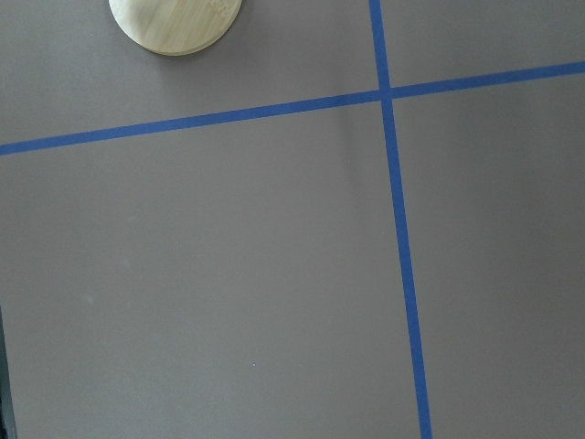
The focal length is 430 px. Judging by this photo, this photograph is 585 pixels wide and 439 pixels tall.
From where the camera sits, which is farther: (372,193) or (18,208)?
(18,208)

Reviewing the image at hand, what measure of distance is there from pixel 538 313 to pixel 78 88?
0.47 metres

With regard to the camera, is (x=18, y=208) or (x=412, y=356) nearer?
(x=412, y=356)

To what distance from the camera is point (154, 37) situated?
38.9cm

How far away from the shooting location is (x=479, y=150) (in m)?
0.38

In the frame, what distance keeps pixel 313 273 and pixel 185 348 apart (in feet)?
0.47

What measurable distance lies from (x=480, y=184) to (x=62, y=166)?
0.39 meters

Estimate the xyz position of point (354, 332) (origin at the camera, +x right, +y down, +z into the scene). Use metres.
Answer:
(0.056, 0.102, 0.391)

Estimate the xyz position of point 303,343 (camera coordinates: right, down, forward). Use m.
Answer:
(0.009, 0.113, 0.395)

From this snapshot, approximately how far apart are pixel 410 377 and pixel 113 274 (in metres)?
0.29

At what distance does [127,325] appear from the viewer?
16.08 inches

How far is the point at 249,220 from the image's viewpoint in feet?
1.30

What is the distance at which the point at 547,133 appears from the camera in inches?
14.73

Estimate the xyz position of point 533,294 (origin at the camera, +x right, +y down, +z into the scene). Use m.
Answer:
(0.214, 0.064, 0.377)

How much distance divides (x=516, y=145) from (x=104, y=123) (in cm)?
38.1

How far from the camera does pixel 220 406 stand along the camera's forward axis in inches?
15.85

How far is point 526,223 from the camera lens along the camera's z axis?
0.38 m

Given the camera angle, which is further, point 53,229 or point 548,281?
point 53,229

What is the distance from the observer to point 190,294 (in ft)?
1.32

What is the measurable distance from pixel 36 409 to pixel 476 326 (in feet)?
1.41

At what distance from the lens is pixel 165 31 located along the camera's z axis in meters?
0.39
